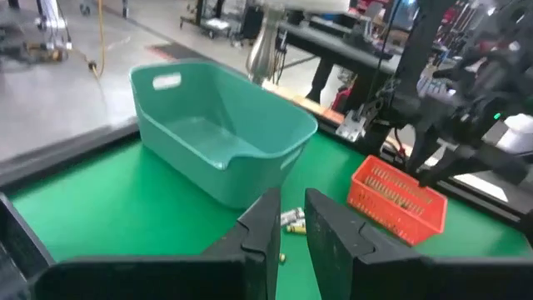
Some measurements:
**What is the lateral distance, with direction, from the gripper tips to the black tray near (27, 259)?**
left by 229 mm

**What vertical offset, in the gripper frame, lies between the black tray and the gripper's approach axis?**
down by 118 mm

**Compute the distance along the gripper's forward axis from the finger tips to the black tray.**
96 mm

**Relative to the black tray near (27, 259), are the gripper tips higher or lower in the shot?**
higher

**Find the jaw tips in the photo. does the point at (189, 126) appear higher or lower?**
higher

